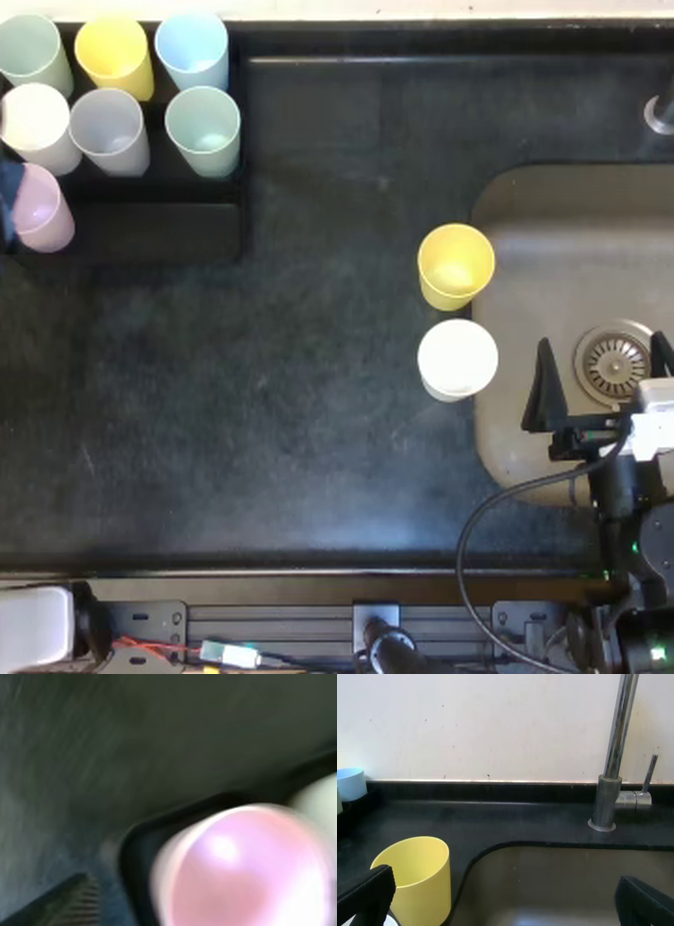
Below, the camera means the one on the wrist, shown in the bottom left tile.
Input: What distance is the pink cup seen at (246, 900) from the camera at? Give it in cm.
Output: around 20.5 cm
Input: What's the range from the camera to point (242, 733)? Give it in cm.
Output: around 28.5 cm
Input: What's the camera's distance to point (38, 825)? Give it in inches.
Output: around 9.8 in
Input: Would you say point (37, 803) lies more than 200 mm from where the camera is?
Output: yes
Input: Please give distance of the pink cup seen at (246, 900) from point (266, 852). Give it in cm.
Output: around 2.5 cm
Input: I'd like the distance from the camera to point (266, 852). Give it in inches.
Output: around 8.0 in
